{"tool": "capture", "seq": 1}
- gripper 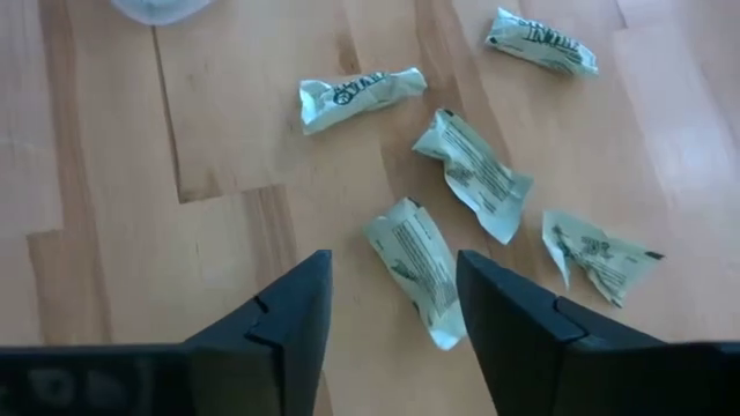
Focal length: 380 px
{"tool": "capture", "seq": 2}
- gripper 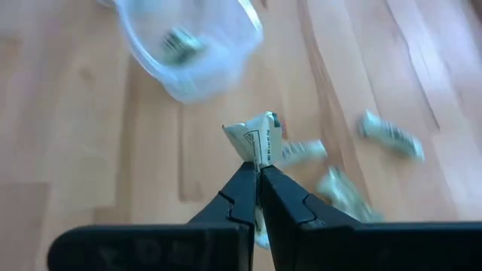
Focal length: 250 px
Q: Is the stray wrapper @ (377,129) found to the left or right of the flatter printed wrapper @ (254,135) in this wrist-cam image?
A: right
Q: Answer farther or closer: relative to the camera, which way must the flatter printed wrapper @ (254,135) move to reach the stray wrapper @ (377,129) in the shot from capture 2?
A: farther
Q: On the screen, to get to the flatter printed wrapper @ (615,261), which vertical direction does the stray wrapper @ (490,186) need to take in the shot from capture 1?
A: down
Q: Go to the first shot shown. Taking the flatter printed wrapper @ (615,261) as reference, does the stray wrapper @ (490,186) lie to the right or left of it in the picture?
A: left
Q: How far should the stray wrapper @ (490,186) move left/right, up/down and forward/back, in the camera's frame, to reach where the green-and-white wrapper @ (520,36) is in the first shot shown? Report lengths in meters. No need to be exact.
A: 0.02 m to the right / 0.07 m up / 0.01 m forward
